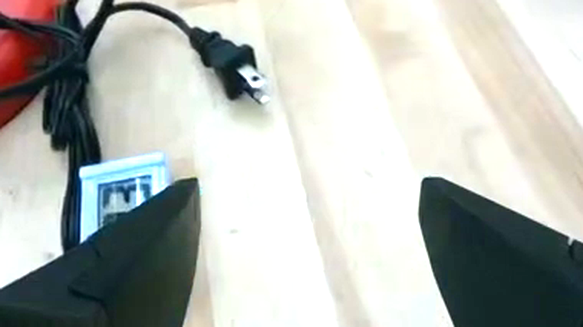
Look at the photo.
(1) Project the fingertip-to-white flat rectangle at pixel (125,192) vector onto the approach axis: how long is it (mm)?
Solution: 77 millimetres
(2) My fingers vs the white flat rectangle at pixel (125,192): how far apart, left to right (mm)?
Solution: Left by 67 millimetres
